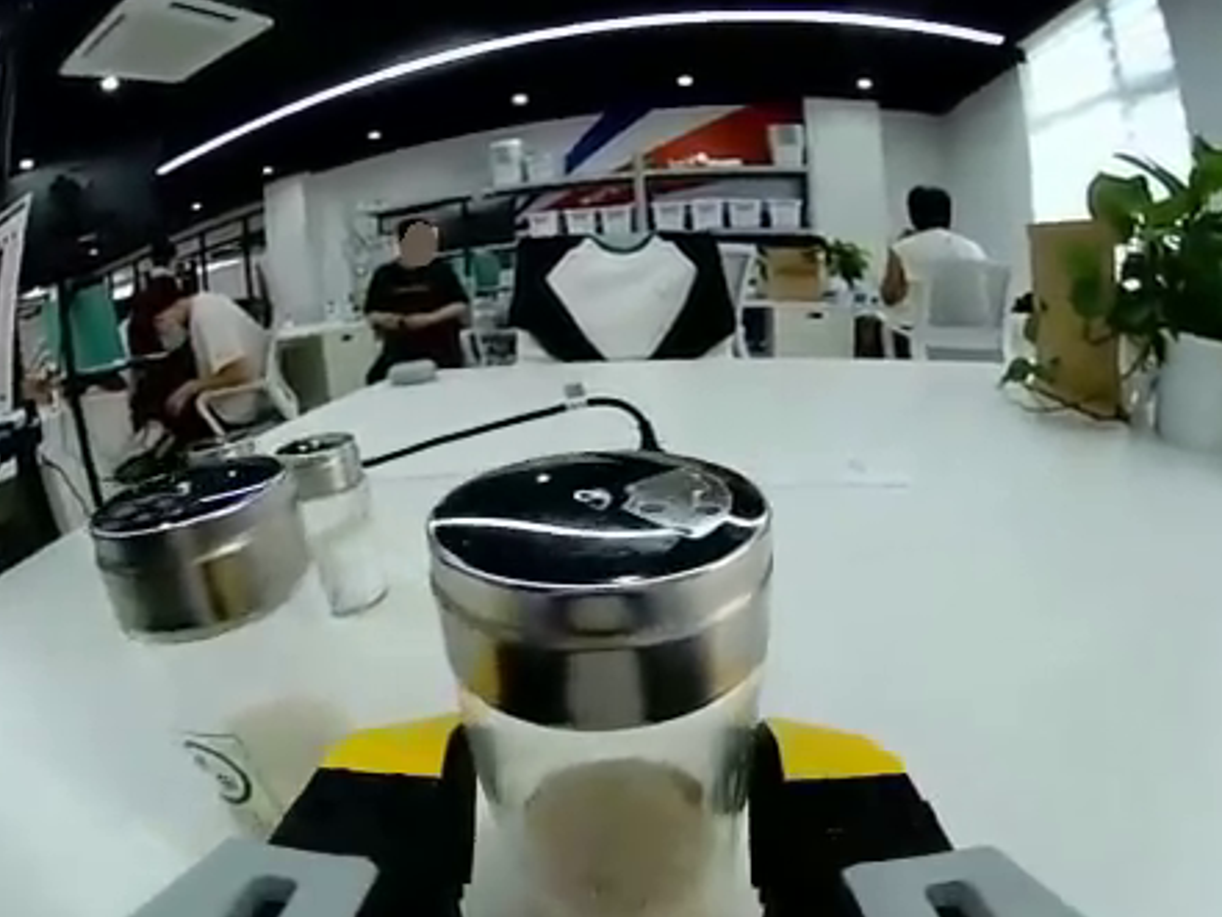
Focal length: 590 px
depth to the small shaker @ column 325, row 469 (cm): 26
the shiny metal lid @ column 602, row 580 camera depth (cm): 7
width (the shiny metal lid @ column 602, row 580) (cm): 5
